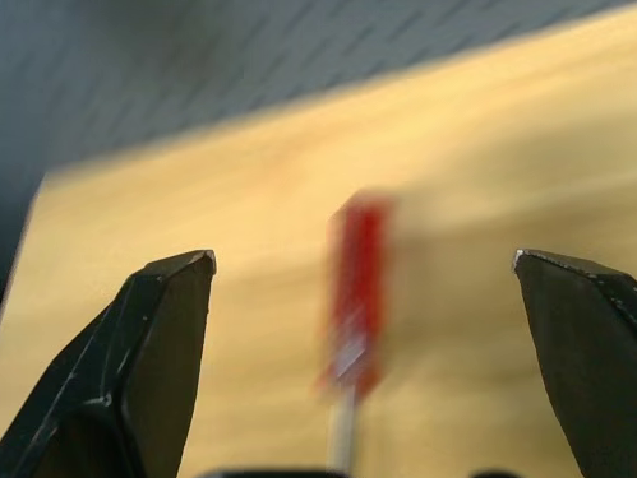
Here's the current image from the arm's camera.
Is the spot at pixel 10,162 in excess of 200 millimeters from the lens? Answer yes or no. Yes
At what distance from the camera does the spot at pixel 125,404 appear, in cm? 6.3 centimeters
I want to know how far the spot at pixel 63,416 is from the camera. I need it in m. 0.060 meters
